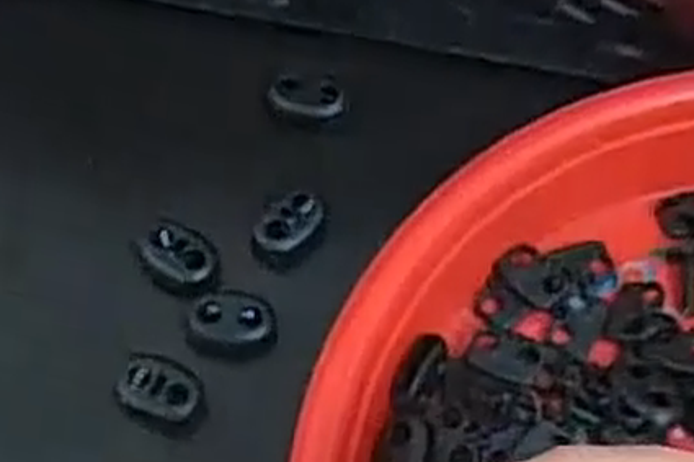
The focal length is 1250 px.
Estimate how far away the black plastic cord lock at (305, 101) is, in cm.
33.5
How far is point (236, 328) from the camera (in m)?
0.308
